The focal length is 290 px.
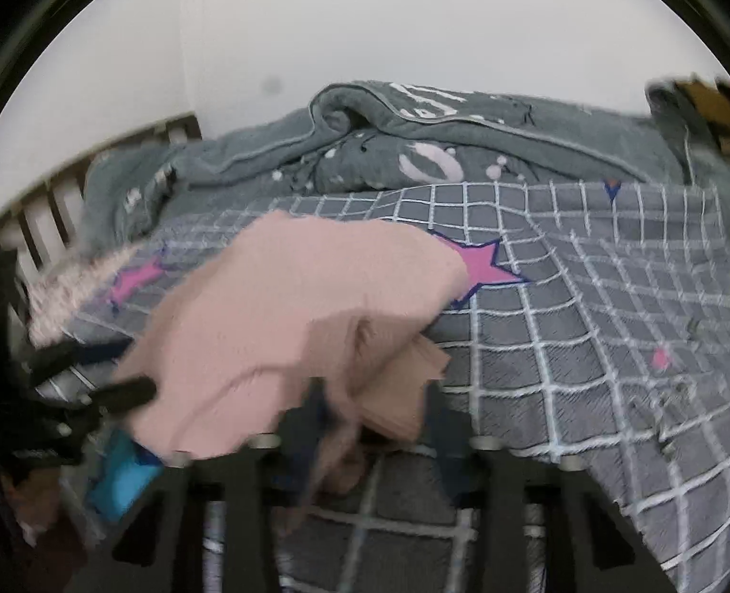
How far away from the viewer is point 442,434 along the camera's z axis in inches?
3.14

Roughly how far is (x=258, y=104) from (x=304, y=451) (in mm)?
1132

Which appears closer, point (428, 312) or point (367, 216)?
point (428, 312)

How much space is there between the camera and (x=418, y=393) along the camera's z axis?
132mm

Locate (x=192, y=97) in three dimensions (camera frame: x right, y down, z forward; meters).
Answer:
(-0.746, -0.866, 0.885)

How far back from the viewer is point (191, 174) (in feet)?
1.666

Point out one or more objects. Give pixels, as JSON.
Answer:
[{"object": "sweater", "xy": [283, 322]}, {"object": "wooden headboard", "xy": [78, 177]}]

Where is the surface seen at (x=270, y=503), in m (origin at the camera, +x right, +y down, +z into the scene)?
(-0.025, 0.052, 0.059)

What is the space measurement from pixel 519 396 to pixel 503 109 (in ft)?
1.558

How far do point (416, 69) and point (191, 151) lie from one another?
63.5 centimetres

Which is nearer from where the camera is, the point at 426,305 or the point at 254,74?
the point at 426,305

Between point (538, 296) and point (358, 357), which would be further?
point (538, 296)

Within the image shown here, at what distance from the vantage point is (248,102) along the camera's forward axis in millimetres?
852

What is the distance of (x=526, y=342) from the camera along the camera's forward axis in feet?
0.555

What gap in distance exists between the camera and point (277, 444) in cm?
7.4

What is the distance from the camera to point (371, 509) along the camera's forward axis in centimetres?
10.1

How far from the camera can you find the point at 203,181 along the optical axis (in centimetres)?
51.3

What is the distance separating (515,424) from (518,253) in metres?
0.196
